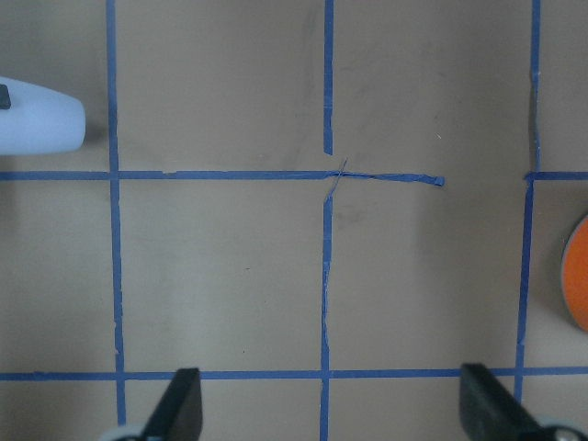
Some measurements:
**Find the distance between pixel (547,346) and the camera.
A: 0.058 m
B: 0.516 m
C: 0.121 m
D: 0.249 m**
B

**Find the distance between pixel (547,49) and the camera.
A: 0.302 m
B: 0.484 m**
B

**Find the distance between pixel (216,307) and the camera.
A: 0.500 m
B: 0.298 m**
A

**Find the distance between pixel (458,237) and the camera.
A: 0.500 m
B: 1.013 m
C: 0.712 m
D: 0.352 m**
A

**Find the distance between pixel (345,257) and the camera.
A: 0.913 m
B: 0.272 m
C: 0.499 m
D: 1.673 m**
C

